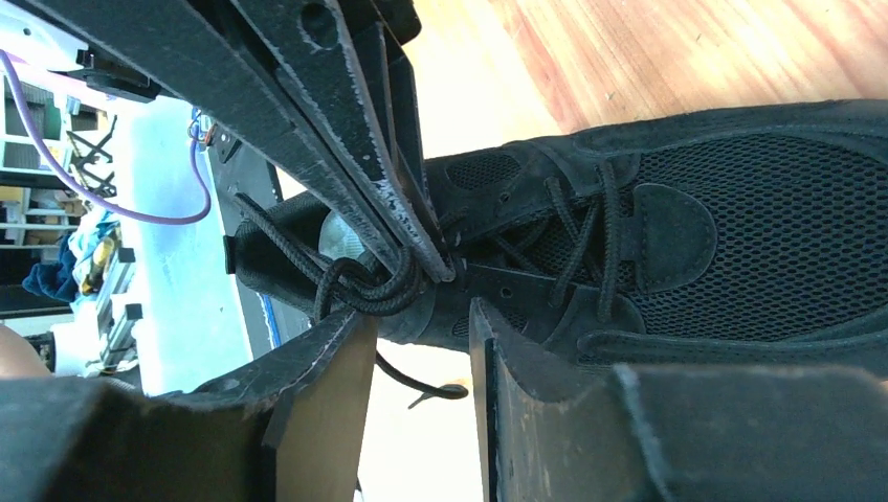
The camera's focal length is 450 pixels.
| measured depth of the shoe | 12.1 cm |
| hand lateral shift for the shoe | 6.8 cm to the right |
